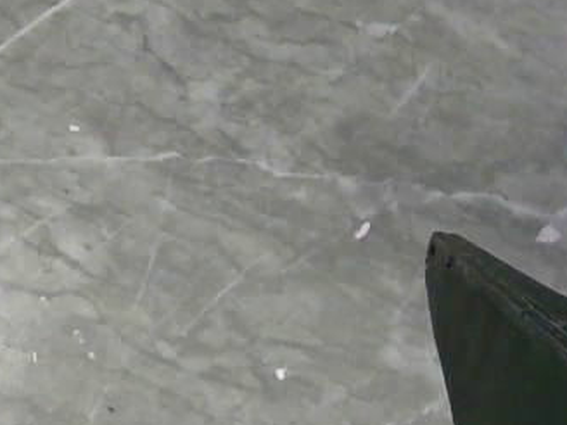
Find the depth of the point at (507, 344). Answer in m. ~0.108 meters
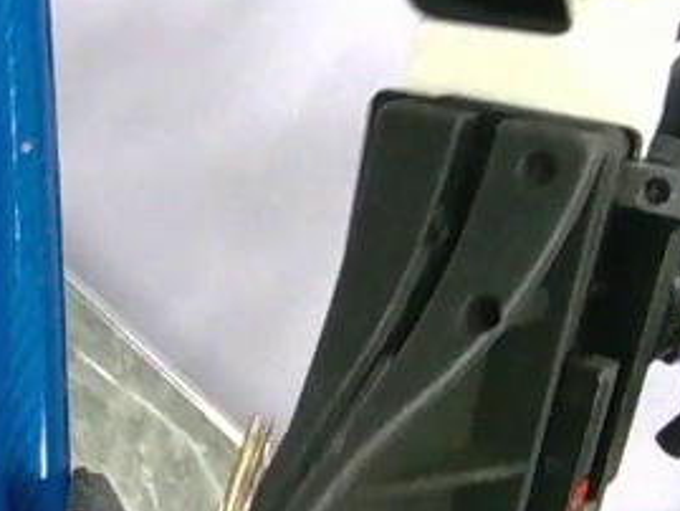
Find the depth of the point at (337, 474). Answer in m. ~0.227 meters
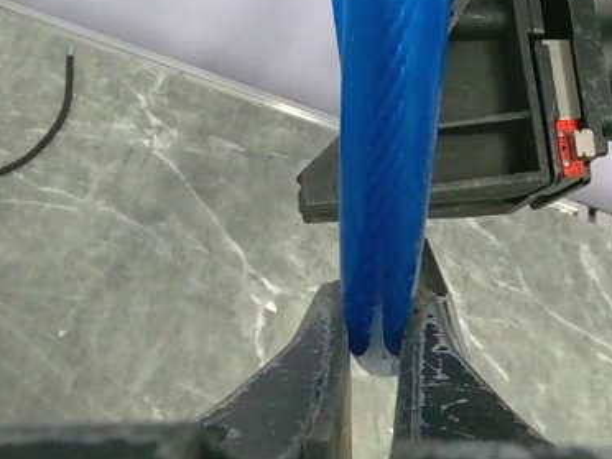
Find the depth of the point at (298, 319). Answer in m. ~0.511 meters
